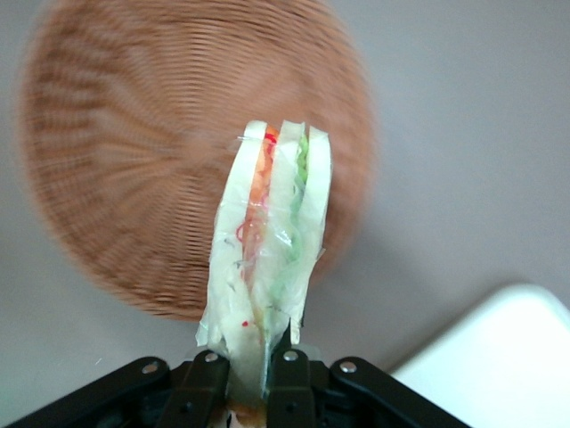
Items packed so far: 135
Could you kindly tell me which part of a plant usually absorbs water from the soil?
The roots
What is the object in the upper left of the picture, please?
A round brown woven basket
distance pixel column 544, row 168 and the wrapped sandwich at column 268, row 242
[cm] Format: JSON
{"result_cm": 27.4}
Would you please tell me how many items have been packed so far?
So far, 135 items have been packed.
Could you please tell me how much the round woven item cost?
I'm sorry, but I can't tell its price from the photo.
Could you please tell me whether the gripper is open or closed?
The gripper is closed around the item it is holding.
